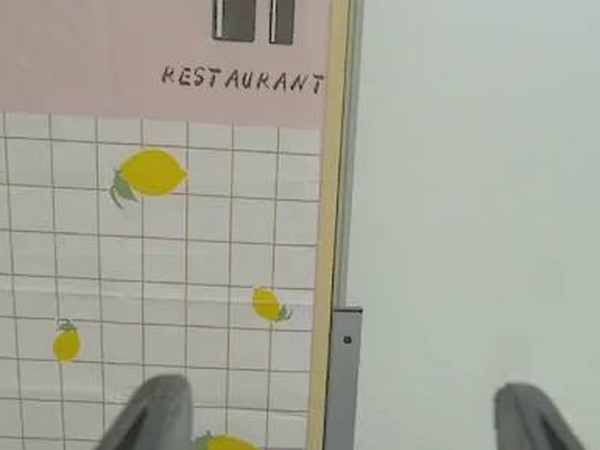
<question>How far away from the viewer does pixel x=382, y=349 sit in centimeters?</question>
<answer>Somewhere near 108.2 cm.</answer>
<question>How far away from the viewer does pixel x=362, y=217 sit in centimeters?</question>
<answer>Somewhere near 105.1 cm.</answer>
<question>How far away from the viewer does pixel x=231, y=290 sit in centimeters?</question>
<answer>Somewhere near 87.9 cm.</answer>
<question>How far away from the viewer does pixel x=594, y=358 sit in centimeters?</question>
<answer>Somewhere near 109.0 cm.</answer>
